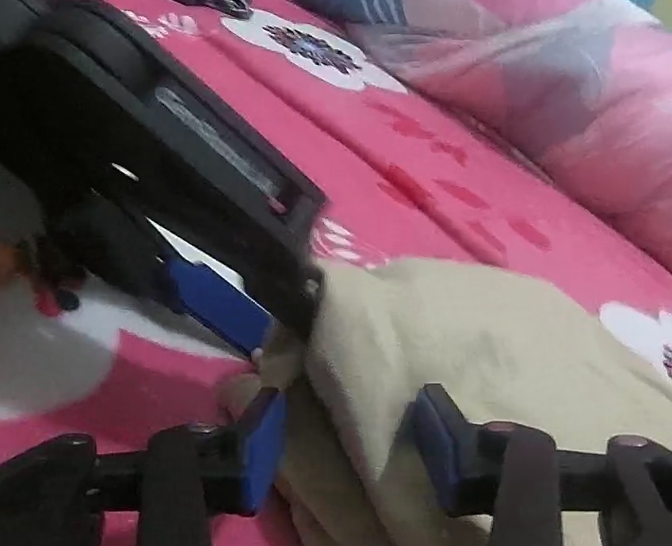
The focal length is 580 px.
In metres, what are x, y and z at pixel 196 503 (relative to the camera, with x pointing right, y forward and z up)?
(-0.018, 0.073, -0.030)

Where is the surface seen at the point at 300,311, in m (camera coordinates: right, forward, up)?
(-0.010, 0.162, -0.011)

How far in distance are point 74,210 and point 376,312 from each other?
0.111 m

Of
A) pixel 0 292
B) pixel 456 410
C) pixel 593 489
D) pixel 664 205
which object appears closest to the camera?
pixel 593 489

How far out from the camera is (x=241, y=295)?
231mm

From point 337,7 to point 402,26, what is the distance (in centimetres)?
13.4

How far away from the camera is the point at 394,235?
0.399 metres

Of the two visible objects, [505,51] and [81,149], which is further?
[505,51]

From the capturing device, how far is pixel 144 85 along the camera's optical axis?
122 mm

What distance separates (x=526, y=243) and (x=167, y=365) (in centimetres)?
39.0

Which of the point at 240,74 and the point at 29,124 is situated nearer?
the point at 29,124

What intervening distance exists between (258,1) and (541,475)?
0.890 metres

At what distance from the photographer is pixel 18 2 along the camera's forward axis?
4.55 inches

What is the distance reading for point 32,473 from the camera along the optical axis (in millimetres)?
76

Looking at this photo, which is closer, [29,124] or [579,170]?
[29,124]

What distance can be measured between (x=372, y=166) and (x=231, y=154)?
36.3 centimetres

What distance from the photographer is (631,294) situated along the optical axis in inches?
20.80

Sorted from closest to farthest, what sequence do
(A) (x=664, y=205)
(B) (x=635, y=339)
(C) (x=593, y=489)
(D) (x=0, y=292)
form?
(C) (x=593, y=489), (D) (x=0, y=292), (B) (x=635, y=339), (A) (x=664, y=205)

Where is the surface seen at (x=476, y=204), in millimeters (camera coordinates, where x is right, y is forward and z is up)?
(129, 536, 63)

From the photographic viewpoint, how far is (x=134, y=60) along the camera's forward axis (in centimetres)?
12.0

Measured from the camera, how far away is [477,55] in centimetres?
71.7

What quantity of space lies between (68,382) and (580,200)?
0.655 metres

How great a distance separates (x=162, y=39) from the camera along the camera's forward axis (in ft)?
1.654
